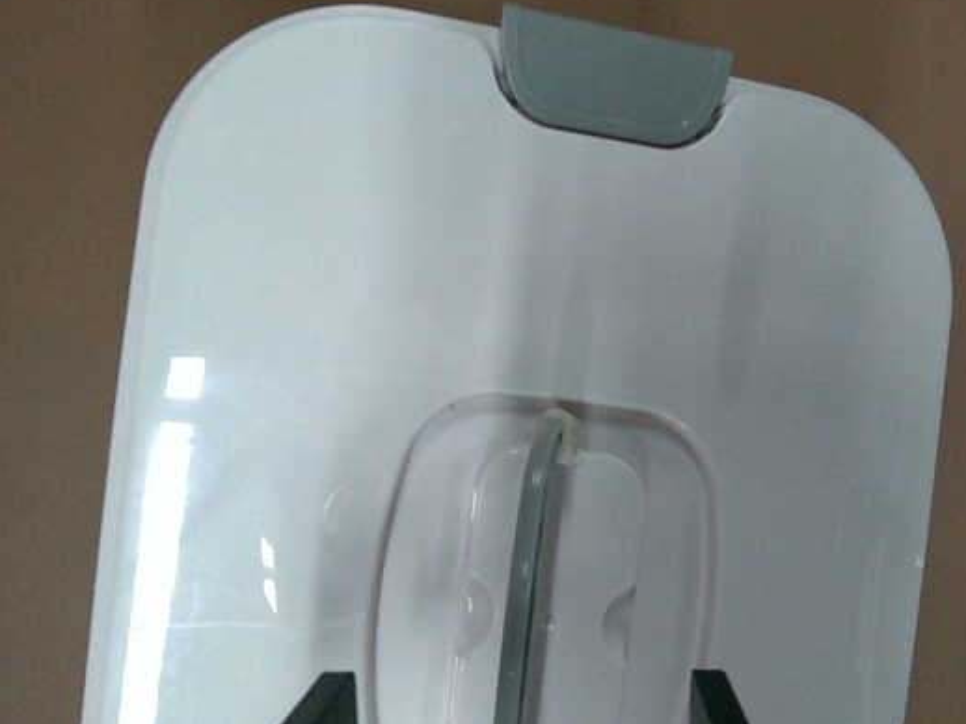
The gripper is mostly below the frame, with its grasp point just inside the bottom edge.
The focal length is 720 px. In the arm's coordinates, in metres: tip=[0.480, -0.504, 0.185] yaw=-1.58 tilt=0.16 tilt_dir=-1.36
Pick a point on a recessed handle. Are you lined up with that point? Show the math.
Recessed handle: pixel (535, 624)
Spot straight below the gripper: (510, 645)
Gap right in the image ~ 0.007 m
Gap up in the image ~ 0.004 m
Image right, in the arm's axes = (cos(yaw), sin(yaw)) = (cos(-1.58), sin(-1.58)) = (-0.009, -1.000)
Image up, in the arm's axes = (-sin(yaw), cos(yaw)) = (1.000, -0.009)
Move = gap right * image right + gap up * image up = 0.007 * (-0.009, -1.000) + 0.004 * (1.000, -0.009) = (0.004, -0.007) m
New position = tip + move = (0.480, -0.504) + (0.004, -0.007) = (0.484, -0.511) m
Distance to move = sqrt(0.004**2 + (-0.007)**2) = 0.008 m
Lined up (within 0.02 m)? 0.008 < 0.02, so yes
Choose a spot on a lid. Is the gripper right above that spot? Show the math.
Lid: pixel (265, 287)
Spot straight below the gripper: (510, 645)
Gap right in the image ~ -0.060 m
Gap up in the image ~ 0.097 m
Image right, in the arm's axes = (cos(yaw), sin(yaw)) = (cos(-1.58), sin(-1.58)) = (-0.009, -1.000)
Image up, in the arm's axes = (-sin(yaw), cos(yaw)) = (1.000, -0.009)
Move = gap right * image right + gap up * image up = -0.060 * (-0.009, -1.000) + 0.097 * (1.000, -0.009) = (0.098, 0.059) m
New position = tip + move = (0.480, -0.504) + (0.098, 0.059) = (0.578, -0.445) m
Distance to move = sqrt(0.098**2 + 0.059**2) = 0.114 m
Lined up (within 0.02 m)? 0.114 >= 0.02, so no
